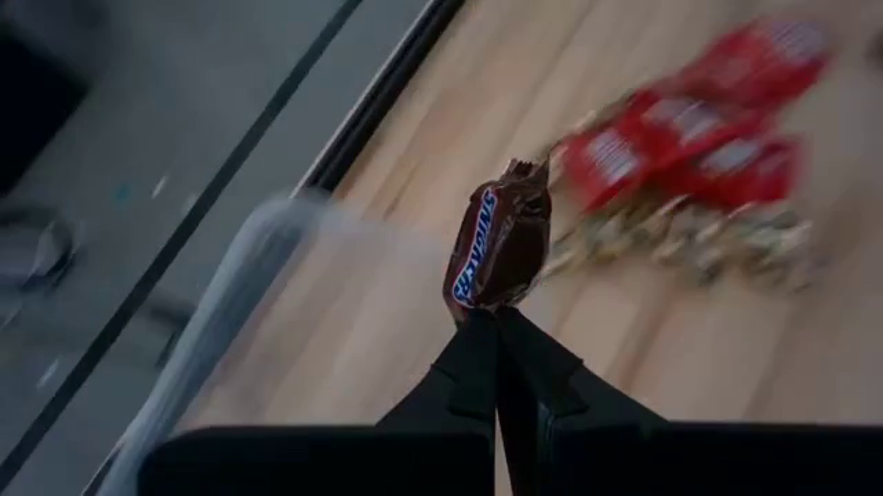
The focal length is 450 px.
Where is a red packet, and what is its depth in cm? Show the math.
Location: (759, 68)
Endpoints: (732, 33), (785, 102)
Size in pixels = √((785 − 732)² + (102 − 33)²) = 87 px
Real size ≈ 7.7 cm
Depth = focal length × real size / size in pixels = 450 × 7.7 / 87 = 39.8 cm
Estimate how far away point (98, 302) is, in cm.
155.1
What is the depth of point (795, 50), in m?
0.374
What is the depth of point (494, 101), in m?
0.437
